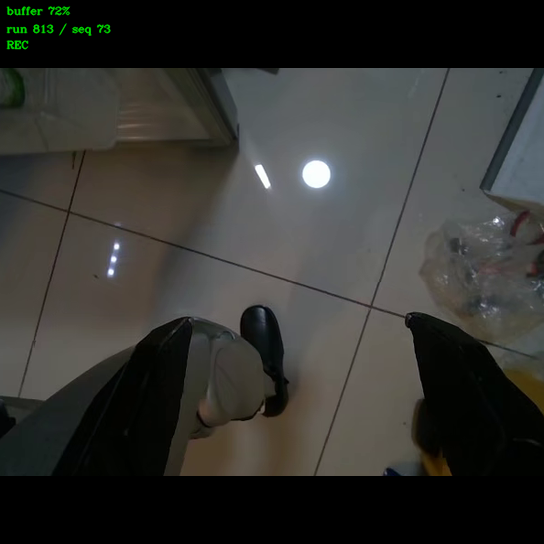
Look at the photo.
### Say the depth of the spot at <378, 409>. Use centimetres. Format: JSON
{"result_cm": 65.6}

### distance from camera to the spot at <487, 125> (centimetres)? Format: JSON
{"result_cm": 59.7}

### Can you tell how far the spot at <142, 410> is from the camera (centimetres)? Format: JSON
{"result_cm": 7.5}

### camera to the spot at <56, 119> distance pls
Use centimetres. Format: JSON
{"result_cm": 27.5}

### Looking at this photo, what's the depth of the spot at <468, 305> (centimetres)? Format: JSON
{"result_cm": 60.6}

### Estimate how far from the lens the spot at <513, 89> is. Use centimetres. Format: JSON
{"result_cm": 59.4}

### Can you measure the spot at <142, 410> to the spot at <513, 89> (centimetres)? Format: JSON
{"result_cm": 73.9}

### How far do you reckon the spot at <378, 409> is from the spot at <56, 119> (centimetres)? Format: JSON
{"result_cm": 62.6}

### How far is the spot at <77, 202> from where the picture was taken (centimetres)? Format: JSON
{"result_cm": 66.2}

